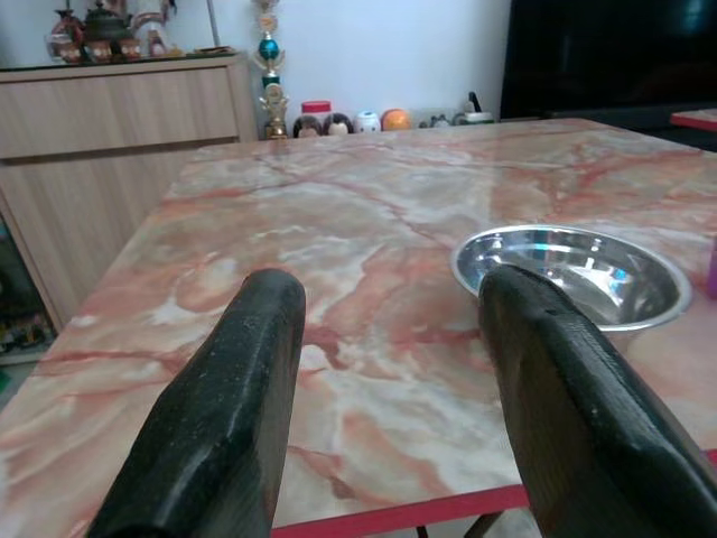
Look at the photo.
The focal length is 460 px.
Question: pixel <185, 333> further than 6 inches from cam
Answer yes or no.
Answer: Yes.

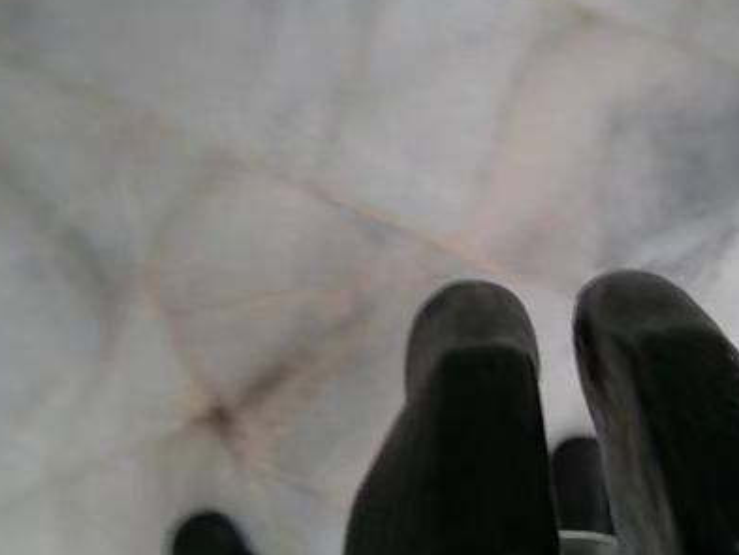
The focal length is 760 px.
Question: pixel <324, 409> further than 37 inches from cam
Answer yes or no.
Answer: No.

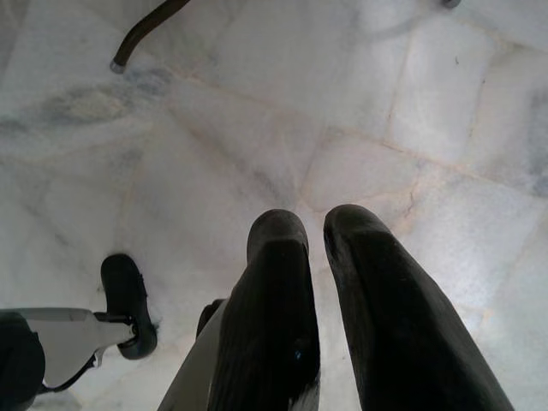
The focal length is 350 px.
Question: pixel <494, 125> further than 12 inches from cam
Answer yes or no.
Answer: Yes.

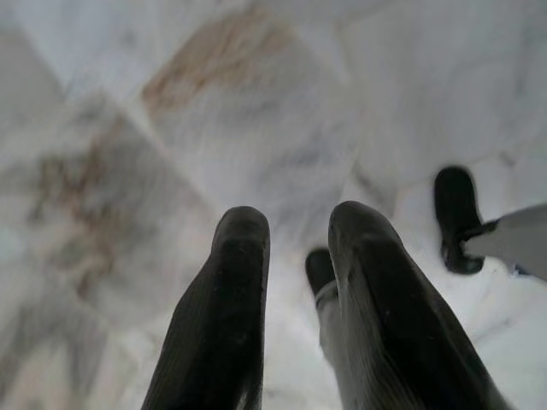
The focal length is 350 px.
Question: pixel <356, 101> further than 10 inches from cam
Answer yes or no.
Answer: Yes.

